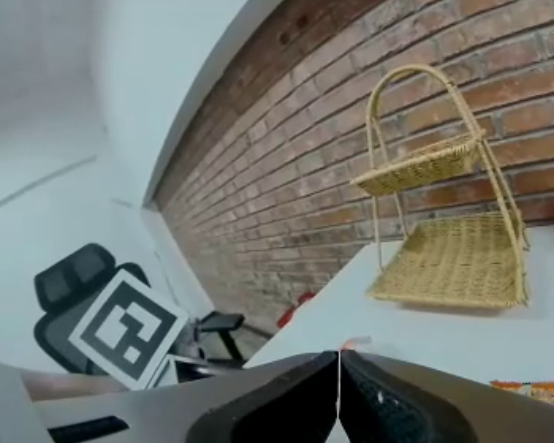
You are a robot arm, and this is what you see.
- farther-by the spot at pixel 450,132 vs the spot at pixel 372,184: 8.9 cm
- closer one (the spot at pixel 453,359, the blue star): can't see any blue star
- true distance the two-tier wicker basket at 447,247 to the spot at pixel 130,250: 278.9 cm
